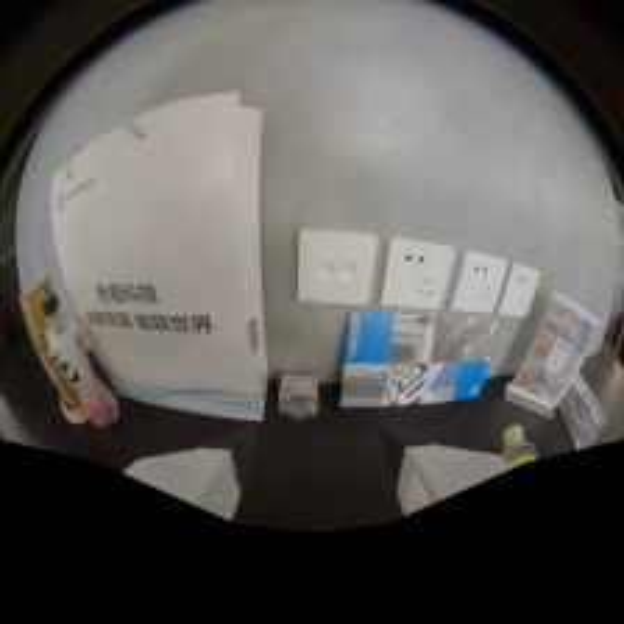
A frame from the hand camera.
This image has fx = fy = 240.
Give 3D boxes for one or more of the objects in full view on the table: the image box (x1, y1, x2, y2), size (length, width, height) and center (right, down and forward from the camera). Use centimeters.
- small clear plastic box: [279, 373, 320, 421]; [5.9, 5.3, 2.7]; [-1.9, 11.7, 32.3] cm

